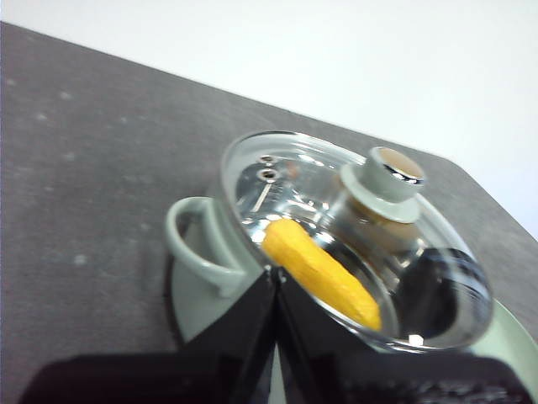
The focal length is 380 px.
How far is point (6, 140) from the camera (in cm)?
40.8
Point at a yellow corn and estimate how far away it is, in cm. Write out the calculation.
Location: (319, 271)
Edge pixels: (268, 225), (378, 328)
Size in pixels = √((378 − 268)² + (328 − 225)²) = 151 px
True size ≈ 12.8 cm
Distance = focal length × true size ÷ size in pixels = 380 × 12.8 ÷ 151 = 32.2 cm
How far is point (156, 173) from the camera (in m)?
0.473
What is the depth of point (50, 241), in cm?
33.7
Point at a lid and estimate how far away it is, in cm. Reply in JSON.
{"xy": [361, 244], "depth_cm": 38.6}
